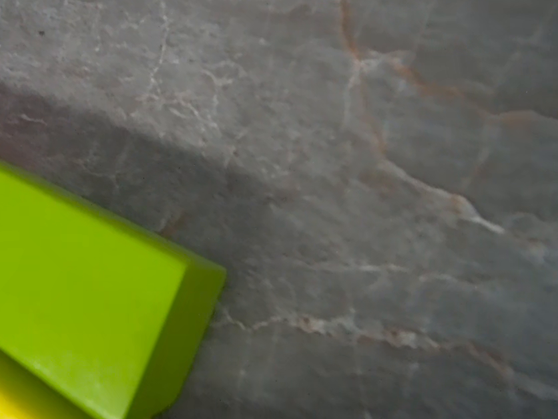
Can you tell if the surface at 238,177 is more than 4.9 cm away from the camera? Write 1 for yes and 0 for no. 1
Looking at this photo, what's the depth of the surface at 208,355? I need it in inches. 3.9 in
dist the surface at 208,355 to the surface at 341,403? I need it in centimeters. 2.8 cm
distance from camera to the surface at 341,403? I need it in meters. 0.096 m
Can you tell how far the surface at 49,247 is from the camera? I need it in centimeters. 7.5 cm
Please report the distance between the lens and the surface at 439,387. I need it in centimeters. 9.5 cm
